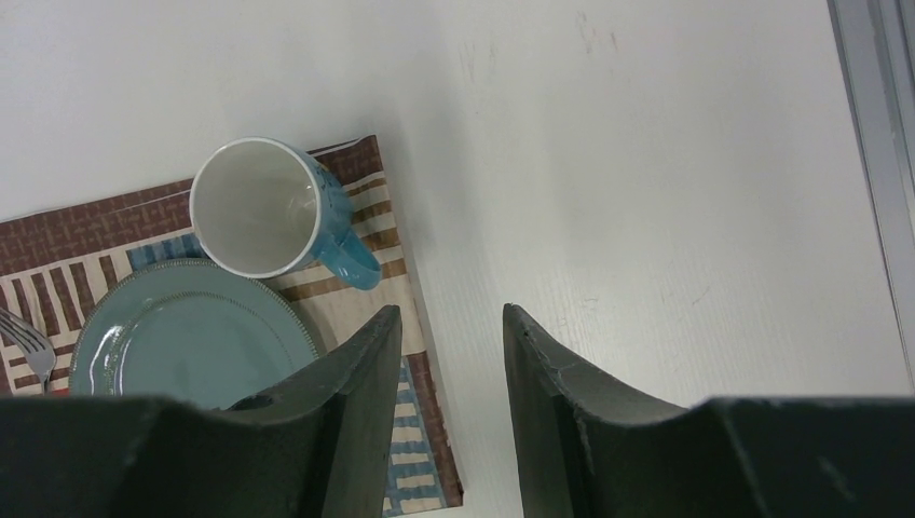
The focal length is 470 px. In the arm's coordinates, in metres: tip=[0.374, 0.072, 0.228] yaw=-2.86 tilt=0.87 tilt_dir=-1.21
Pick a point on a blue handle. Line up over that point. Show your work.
Blue handle: at (347, 258)
Going straight down, the gripper lands at: (480, 276)
Gap right in the image ~ -0.077 m
Gap up in the image ~ 0.016 m
Image right, in the arm's axes = (cos(yaw), sin(yaw)) = (cos(-2.86), sin(-2.86)) = (-0.961, -0.278)
Image up, in the arm's axes = (-sin(yaw), cos(yaw)) = (0.278, -0.961)
Move = gap right * image right + gap up * image up = -0.077 * (-0.961, -0.278) + 0.016 * (0.278, -0.961) = (0.078, 0.006) m
New position = tip + move = (0.374, 0.072) + (0.078, 0.006) = (0.452, 0.078) m
Distance to move = sqrt(0.078**2 + 0.006**2) = 0.078 m
Lined up already (within 0.02 m)? 0.078 >= 0.02, so no
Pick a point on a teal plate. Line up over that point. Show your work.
Teal plate: at (192, 337)
Going straight down, the gripper lands at: (480, 276)
Gap right in the image ~ -0.235 m
Gap up in the image ~ -0.051 m
Image right, in the arm's axes = (cos(yaw), sin(yaw)) = (cos(-2.86), sin(-2.86)) = (-0.961, -0.278)
Image up, in the arm's axes = (-sin(yaw), cos(yaw)) = (0.278, -0.961)
Move = gap right * image right + gap up * image up = -0.235 * (-0.961, -0.278) + (-0.051) * (0.278, -0.961) = (0.212, 0.114) m
New position = tip + move = (0.374, 0.072) + (0.212, 0.114) = (0.586, 0.186) m
Distance to move = sqrt(0.212**2 + 0.114**2) = 0.241 m
Lined up already (within 0.02 m)? 0.241 >= 0.02, so no
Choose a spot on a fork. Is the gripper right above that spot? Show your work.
Fork: at (42, 348)
Going straight down, the gripper lands at: (480, 276)
Gap right in the image ~ -0.379 m
Gap up in the image ~ -0.063 m
Image right, in the arm's axes = (cos(yaw), sin(yaw)) = (cos(-2.86), sin(-2.86)) = (-0.961, -0.278)
Image up, in the arm's axes = (-sin(yaw), cos(yaw)) = (0.278, -0.961)
Move = gap right * image right + gap up * image up = -0.379 * (-0.961, -0.278) + (-0.063) * (0.278, -0.961) = (0.347, 0.166) m
New position = tip + move = (0.374, 0.072) + (0.347, 0.166) = (0.721, 0.238) m
Distance to move = sqrt(0.347**2 + 0.166**2) = 0.385 m
Lined up (within 0.02 m)? 0.385 >= 0.02, so no
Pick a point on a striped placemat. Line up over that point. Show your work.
Striped placemat: at (74, 247)
Going straight down, the gripper lands at: (480, 276)
Gap right in the image ~ -0.344 m
Gap up in the image ~ 0.024 m
Image right, in the arm's axes = (cos(yaw), sin(yaw)) = (cos(-2.86), sin(-2.86)) = (-0.961, -0.278)
Image up, in the arm's axes = (-sin(yaw), cos(yaw)) = (0.278, -0.961)
Move = gap right * image right + gap up * image up = -0.344 * (-0.961, -0.278) + 0.024 * (0.278, -0.961) = (0.337, 0.073) m
New position = tip + move = (0.374, 0.072) + (0.337, 0.073) = (0.711, 0.145) m
Distance to move = sqrt(0.337**2 + 0.073**2) = 0.345 m
Lined up already (within 0.02 m)? 0.345 >= 0.02, so no
